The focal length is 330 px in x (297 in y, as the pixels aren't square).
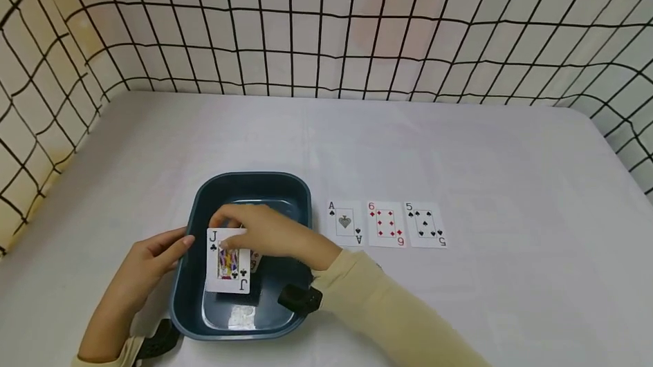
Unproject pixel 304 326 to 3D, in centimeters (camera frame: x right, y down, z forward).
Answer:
(-2.9, 20.6, 45.0)

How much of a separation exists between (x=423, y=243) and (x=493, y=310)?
12.4cm

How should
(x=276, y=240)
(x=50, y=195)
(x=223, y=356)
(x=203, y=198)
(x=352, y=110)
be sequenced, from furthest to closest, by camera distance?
(x=352, y=110), (x=50, y=195), (x=203, y=198), (x=223, y=356), (x=276, y=240)

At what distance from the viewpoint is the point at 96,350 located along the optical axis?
13.45 inches

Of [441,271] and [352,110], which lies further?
[352,110]

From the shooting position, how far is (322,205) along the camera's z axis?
548 mm

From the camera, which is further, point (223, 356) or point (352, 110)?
point (352, 110)

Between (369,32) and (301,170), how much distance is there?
0.983 ft

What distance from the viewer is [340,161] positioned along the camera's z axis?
1.991ft

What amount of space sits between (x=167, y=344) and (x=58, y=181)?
361 millimetres

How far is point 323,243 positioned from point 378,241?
0.169 metres

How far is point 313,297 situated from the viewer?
1.209 ft

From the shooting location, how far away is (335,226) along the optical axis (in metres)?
0.526

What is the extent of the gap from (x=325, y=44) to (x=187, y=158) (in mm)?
344

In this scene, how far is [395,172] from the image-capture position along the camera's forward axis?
59.6cm

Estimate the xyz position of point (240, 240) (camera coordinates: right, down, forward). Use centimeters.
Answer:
(-10.1, 7.3, 39.1)

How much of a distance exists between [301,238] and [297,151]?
278mm

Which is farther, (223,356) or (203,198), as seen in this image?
(203,198)

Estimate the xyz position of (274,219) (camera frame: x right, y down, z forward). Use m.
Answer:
(-0.060, 0.045, 0.384)

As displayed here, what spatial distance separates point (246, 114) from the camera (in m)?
0.661

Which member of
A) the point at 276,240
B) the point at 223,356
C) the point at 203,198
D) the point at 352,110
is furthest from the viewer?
the point at 352,110

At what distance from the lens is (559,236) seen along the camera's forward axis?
533 mm

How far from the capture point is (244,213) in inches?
15.54
